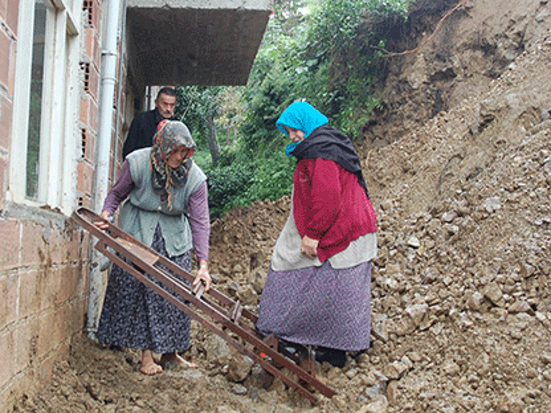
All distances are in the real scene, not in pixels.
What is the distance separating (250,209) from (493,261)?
4738mm

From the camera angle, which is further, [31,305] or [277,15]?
[277,15]

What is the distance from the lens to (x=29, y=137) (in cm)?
304

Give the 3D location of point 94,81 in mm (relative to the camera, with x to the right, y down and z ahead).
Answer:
(-1266, -877, 4272)

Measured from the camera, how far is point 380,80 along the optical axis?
28.9 ft

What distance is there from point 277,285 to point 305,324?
321 mm

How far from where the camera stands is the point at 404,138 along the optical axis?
7598 millimetres

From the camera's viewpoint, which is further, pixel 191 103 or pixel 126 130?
pixel 191 103

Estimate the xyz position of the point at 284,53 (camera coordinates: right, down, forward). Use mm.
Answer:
(168, -2957, 11710)

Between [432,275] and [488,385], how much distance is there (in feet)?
4.03

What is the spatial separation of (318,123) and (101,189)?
1.65m

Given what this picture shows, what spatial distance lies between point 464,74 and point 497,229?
3.97 meters

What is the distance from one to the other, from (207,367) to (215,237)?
412 cm

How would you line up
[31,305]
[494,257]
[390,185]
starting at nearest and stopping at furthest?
[31,305]
[494,257]
[390,185]

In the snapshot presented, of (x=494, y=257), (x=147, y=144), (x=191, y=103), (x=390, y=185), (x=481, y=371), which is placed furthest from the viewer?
(x=191, y=103)

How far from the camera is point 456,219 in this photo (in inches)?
197

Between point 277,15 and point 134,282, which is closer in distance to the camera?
point 134,282

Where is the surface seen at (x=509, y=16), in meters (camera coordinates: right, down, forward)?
(2.99, -2.43, 7.68)

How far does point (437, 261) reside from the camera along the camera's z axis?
15.3 ft

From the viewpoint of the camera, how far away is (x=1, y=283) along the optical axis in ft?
7.86

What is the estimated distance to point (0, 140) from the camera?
2367mm

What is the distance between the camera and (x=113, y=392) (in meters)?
3.48

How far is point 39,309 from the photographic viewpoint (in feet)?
9.75
